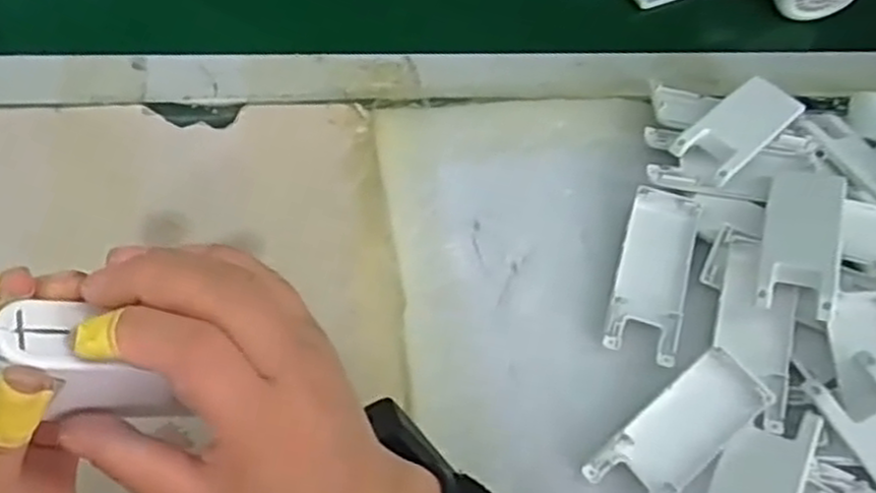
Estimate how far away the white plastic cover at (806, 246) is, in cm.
44.1
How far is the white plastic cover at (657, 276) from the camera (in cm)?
45.2
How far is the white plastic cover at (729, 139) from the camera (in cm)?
49.9
